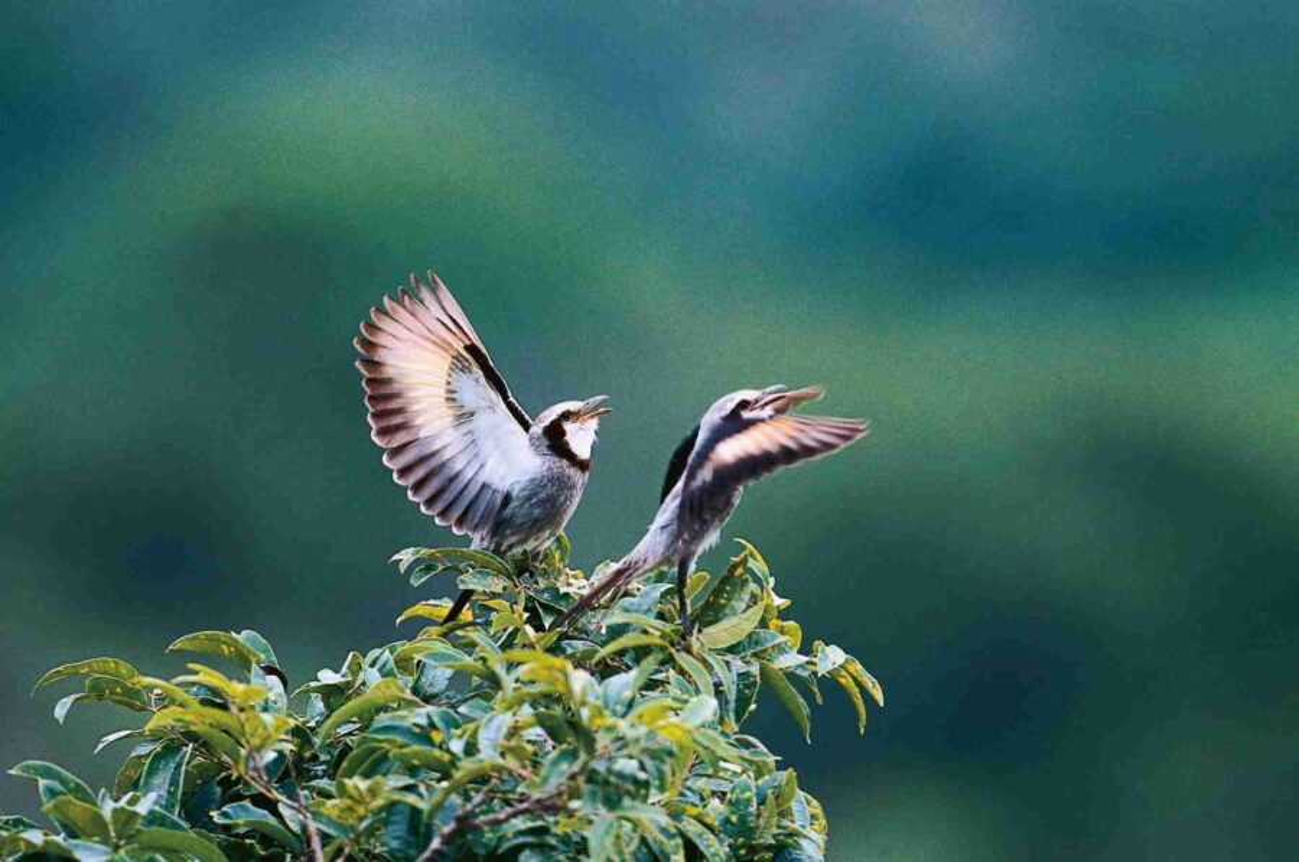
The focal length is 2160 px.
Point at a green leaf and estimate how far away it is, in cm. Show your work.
Position in the image: (446, 562)
Edges: (393, 560), (504, 562)
Size in the image = √((504 − 393)² + (562 − 560)²) = 111 px
Actual size ≈ 5.0 cm
Depth = focal length × actual size / size in the image = 2160 × 5.0 / 111 = 97.3 cm
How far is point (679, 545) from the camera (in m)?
0.961
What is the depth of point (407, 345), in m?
1.154
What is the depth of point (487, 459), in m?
1.191
